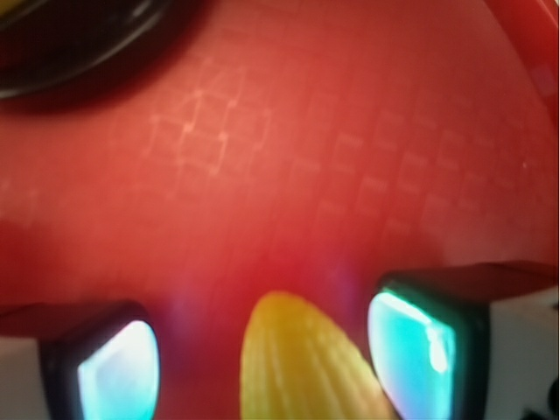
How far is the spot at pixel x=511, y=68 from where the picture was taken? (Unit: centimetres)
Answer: 7.4 centimetres.
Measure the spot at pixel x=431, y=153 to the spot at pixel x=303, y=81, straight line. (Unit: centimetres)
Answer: 3.8 centimetres.
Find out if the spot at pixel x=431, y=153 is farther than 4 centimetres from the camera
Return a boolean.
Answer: True
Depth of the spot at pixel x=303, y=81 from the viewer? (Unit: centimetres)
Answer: 7.2 centimetres.
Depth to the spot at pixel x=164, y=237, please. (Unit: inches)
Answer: 2.8 inches.
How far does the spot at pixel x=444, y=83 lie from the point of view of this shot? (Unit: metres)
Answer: 0.074 metres.
